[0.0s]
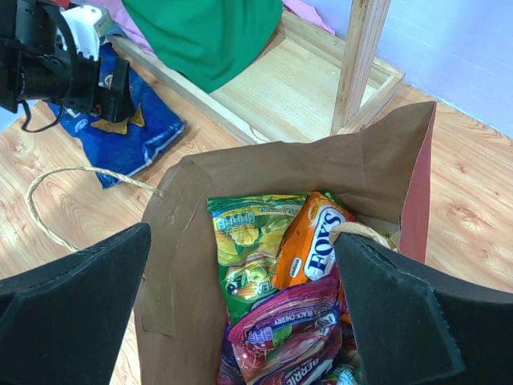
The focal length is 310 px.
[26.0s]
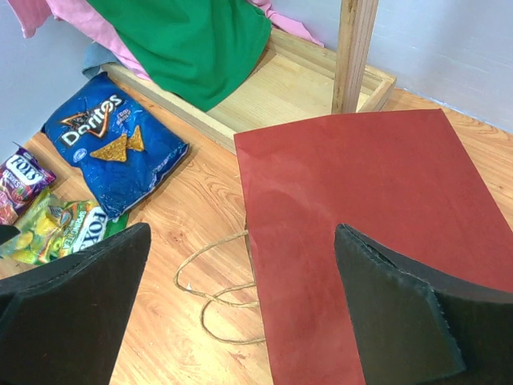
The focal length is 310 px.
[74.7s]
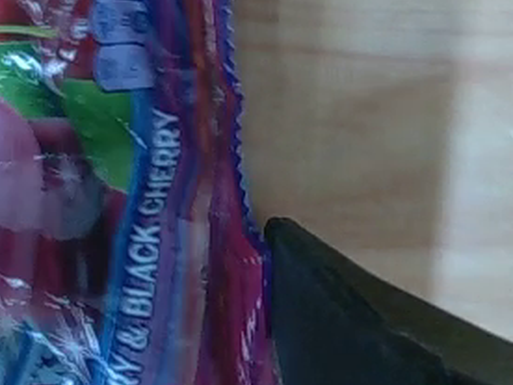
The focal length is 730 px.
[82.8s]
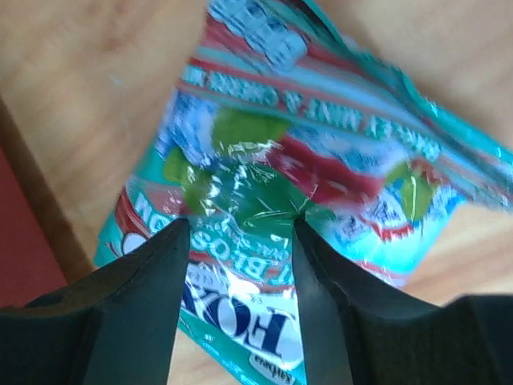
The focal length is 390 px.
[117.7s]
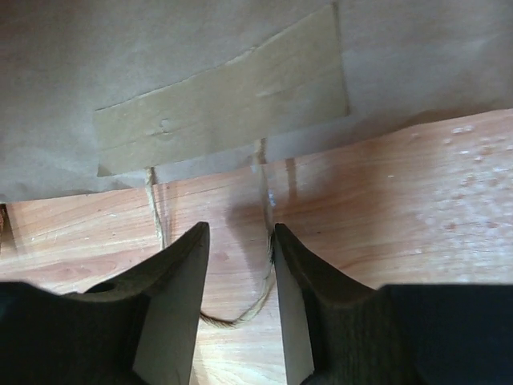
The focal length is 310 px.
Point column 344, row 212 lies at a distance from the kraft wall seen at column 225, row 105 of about 8 cm.
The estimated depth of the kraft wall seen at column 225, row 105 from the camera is 16 cm.
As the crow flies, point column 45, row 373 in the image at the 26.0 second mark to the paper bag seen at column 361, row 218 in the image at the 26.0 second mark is 30 cm.
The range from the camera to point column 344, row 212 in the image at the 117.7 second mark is 14 cm.
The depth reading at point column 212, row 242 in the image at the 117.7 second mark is 17 cm.
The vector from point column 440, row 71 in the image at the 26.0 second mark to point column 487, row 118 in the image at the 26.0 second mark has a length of 11 cm.
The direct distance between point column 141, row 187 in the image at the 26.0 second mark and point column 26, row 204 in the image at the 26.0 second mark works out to 22 cm.
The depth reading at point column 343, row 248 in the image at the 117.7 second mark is 14 cm.
